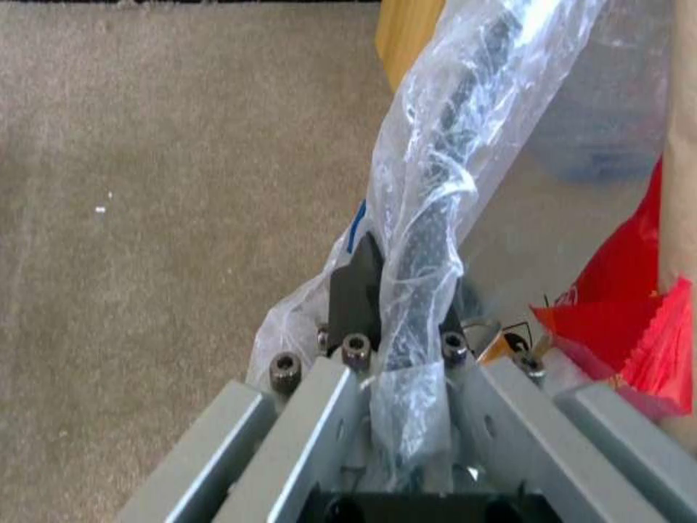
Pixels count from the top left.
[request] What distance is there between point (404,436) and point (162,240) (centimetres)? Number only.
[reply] 47.3
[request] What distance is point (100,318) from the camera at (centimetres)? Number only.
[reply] 42.2
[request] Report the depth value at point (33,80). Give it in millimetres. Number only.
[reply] 557
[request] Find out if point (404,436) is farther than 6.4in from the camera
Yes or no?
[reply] no
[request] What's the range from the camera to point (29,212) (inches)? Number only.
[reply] 18.2
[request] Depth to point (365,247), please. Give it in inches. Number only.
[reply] 5.3
